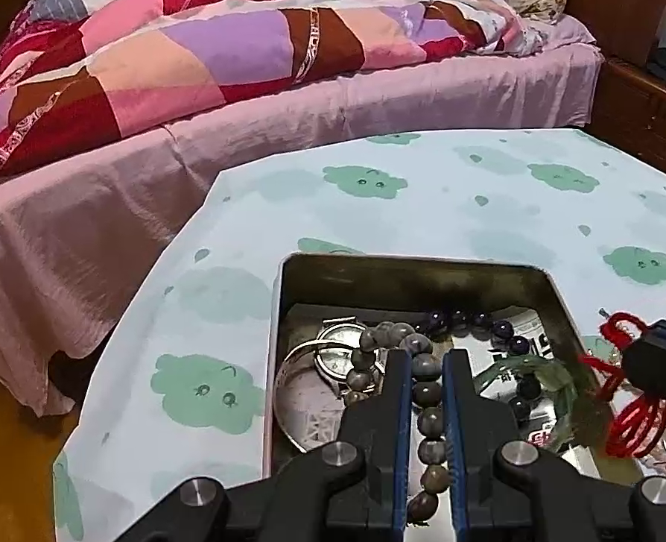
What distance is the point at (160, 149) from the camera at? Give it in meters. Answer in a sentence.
Along the camera's viewing axis, the point at (160, 149) is 0.723 meters out.
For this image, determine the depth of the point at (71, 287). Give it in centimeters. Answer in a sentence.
The point at (71, 287) lies at roughly 72.4 centimeters from the camera.
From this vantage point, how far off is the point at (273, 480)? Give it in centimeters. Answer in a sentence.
Looking through the camera, the point at (273, 480) is about 7.9 centimeters away.
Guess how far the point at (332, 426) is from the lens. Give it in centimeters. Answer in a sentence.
Looking through the camera, the point at (332, 426) is about 21.1 centimeters away.
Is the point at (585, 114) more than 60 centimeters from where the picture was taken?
Yes
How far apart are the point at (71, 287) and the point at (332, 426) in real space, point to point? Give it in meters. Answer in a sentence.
Going straight from the point at (71, 287) to the point at (332, 426) covers 0.696 meters.
